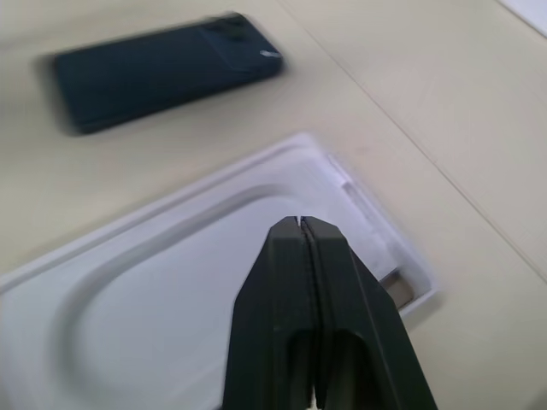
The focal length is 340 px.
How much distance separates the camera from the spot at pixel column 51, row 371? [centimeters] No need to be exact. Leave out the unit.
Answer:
13
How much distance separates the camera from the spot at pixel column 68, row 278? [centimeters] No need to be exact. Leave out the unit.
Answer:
15
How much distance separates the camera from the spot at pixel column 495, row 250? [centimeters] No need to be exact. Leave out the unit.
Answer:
18
